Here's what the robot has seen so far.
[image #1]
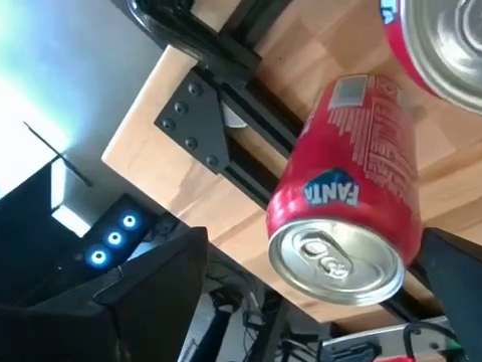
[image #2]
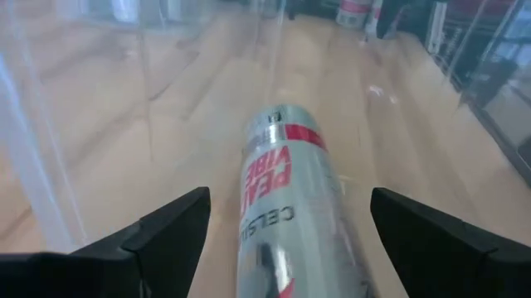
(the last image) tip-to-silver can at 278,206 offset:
0.6 centimetres to the left / 0.5 centimetres down / 0.2 centimetres forward.
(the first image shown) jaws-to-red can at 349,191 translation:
1.2 centimetres to the right / 1.4 centimetres up / 0.9 centimetres forward.
